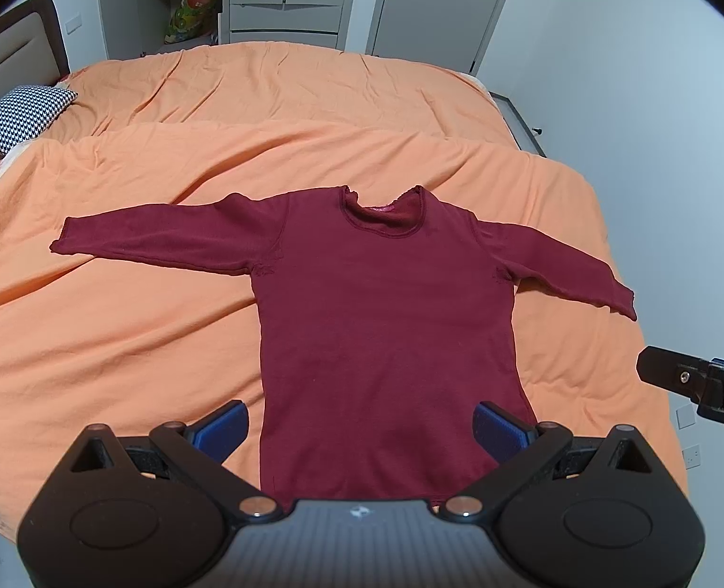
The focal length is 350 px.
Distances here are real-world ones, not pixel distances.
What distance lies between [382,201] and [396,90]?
2.416 feet

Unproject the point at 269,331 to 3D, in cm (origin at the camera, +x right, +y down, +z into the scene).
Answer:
(-12.2, 4.9, 45.5)

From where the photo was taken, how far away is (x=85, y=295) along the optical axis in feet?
1.386

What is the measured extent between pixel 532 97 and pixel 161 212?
2.482 meters

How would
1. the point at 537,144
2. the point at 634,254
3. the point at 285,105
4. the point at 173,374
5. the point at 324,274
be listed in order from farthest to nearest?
the point at 537,144
the point at 634,254
the point at 285,105
the point at 324,274
the point at 173,374

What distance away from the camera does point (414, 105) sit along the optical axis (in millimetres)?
1060

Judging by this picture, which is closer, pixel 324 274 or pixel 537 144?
pixel 324 274

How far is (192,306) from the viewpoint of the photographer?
46.0 cm

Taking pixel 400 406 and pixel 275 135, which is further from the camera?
pixel 275 135

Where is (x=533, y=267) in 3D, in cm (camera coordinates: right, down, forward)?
(30.9, -5.1, 58.4)

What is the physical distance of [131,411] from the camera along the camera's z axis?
1.157 ft

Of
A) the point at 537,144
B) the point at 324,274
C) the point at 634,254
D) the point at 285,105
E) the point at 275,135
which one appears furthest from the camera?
the point at 537,144

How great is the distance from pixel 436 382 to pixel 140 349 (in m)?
0.398

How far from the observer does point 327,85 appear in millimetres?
1071

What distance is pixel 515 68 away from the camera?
6.789 feet

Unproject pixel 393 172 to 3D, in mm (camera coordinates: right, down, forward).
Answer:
(62, -240, 670)

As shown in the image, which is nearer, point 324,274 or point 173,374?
point 173,374

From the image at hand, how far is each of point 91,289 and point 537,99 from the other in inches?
102.37

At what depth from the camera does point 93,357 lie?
36.8 cm

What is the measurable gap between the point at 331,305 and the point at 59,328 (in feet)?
1.364

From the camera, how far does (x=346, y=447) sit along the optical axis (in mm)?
384

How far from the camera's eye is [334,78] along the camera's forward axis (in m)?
1.104

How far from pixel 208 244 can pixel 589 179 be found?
73.34 inches
